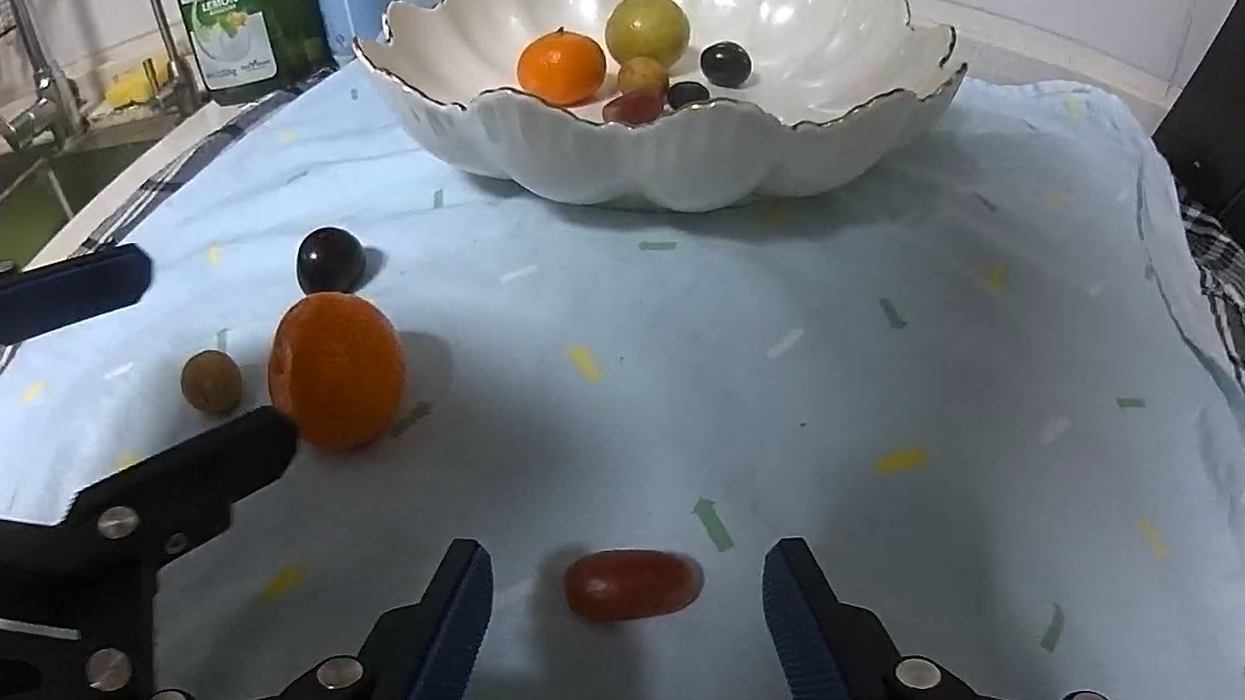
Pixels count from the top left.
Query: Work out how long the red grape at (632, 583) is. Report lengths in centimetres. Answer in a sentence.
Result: The longest measurement of the red grape at (632, 583) is around 3.2 centimetres.
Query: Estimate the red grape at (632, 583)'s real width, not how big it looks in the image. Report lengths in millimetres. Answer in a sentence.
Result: A gripper closing on the red grape at (632, 583) needs an opening of about 17 millimetres.
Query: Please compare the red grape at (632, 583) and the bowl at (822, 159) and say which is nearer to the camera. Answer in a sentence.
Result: Between the red grape at (632, 583) and the bowl at (822, 159), the one more in the foreground is the red grape.
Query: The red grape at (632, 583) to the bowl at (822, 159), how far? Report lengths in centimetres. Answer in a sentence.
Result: The distance from the red grape at (632, 583) to the bowl at (822, 159) is 14.6 centimetres.
